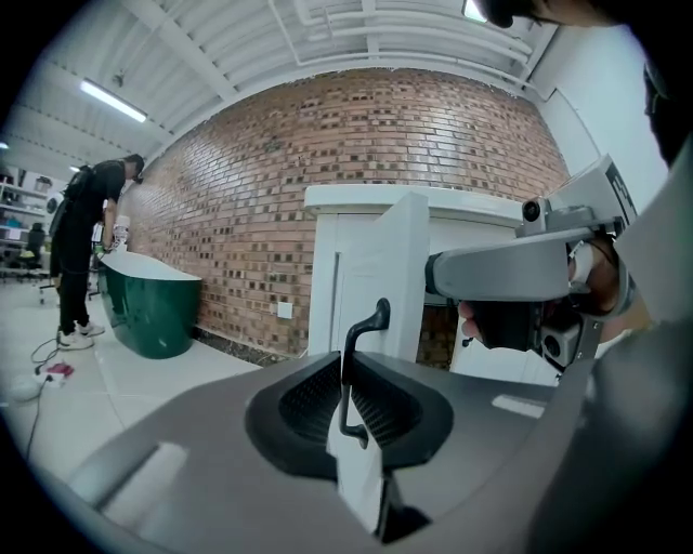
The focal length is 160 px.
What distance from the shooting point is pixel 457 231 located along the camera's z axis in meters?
0.318

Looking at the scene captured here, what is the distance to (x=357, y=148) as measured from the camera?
0.849 m

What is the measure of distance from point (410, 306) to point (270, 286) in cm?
96.4

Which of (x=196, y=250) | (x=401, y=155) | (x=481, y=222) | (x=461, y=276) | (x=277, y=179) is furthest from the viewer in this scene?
(x=196, y=250)

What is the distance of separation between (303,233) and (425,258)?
0.878m

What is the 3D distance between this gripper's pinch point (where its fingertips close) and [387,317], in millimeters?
31

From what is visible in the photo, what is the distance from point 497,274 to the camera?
6.3 centimetres

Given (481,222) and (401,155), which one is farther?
(401,155)

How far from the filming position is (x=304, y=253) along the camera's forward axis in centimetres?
88.3

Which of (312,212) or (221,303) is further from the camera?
(221,303)

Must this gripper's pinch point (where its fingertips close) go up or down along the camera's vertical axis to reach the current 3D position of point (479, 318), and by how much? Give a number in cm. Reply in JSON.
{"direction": "up", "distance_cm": 2.1}

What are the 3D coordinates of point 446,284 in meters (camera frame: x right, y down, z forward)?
(0.052, 0.005, 0.078)

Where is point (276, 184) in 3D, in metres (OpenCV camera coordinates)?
(-0.456, -0.587, 0.930)

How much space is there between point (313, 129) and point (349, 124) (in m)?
0.252

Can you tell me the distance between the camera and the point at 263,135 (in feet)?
3.195

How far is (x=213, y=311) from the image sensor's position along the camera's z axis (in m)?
1.004

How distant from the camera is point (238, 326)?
0.955m

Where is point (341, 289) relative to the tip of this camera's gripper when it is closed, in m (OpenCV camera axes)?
(-0.021, -0.022, 0.250)

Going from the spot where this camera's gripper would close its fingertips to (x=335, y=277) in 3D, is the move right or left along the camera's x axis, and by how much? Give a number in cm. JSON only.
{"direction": "left", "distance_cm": 3.5}

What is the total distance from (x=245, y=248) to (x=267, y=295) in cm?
35.7

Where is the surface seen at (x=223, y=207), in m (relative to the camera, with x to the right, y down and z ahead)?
(-0.930, -0.513, 1.008)

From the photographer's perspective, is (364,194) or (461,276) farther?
(364,194)

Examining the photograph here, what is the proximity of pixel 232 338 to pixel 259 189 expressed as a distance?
104.0 centimetres

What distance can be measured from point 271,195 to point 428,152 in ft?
3.303

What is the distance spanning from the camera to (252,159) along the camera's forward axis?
977 mm

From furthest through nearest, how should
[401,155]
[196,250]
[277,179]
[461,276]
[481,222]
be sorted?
1. [196,250]
2. [277,179]
3. [401,155]
4. [481,222]
5. [461,276]

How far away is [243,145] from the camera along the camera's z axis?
1.005 meters
